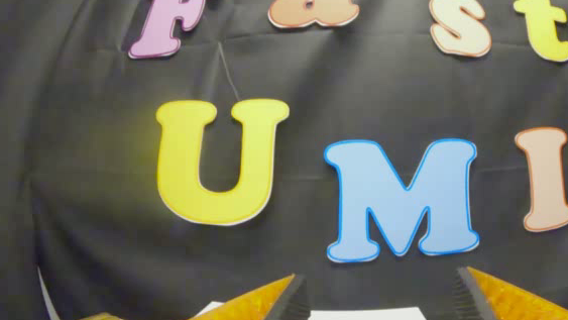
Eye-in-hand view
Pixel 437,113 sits 72 centimeters from the camera.
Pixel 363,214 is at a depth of 71 centimeters.
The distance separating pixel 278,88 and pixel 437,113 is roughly 41 centimeters.
